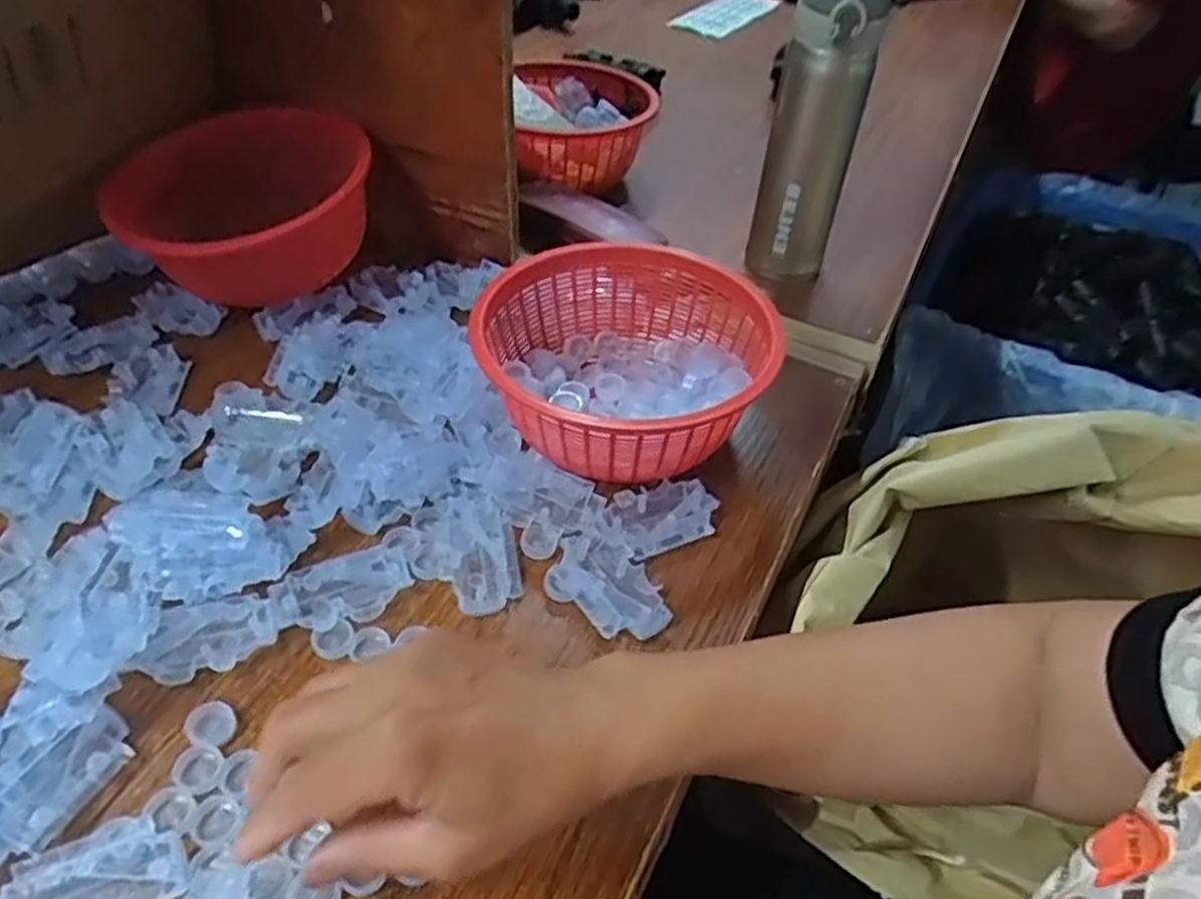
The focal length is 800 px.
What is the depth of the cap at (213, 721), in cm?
36.9
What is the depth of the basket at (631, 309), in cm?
50.6
